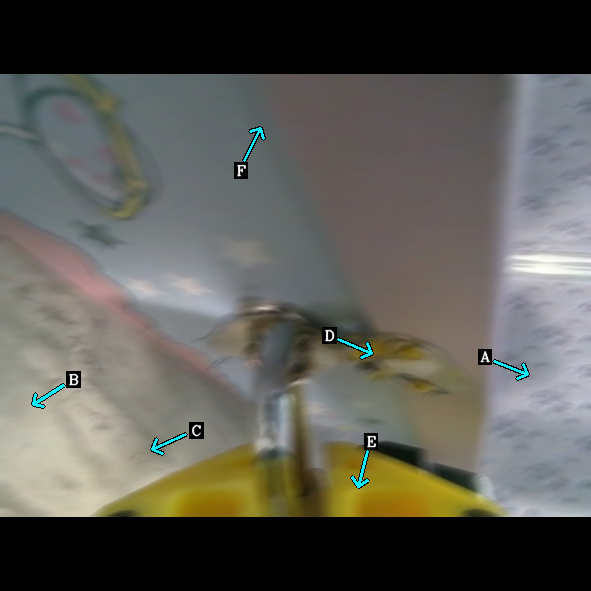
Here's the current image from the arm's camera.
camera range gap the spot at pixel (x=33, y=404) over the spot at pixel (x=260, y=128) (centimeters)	3.7
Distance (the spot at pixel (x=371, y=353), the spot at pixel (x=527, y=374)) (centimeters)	73.9
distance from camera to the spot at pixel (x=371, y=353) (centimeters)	7.3
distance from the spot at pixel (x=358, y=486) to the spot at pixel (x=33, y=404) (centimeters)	6.0
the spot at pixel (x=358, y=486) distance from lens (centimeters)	6.9
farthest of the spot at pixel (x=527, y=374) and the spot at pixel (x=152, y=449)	spot at pixel (x=527, y=374)
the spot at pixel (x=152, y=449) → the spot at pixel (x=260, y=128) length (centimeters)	9.1
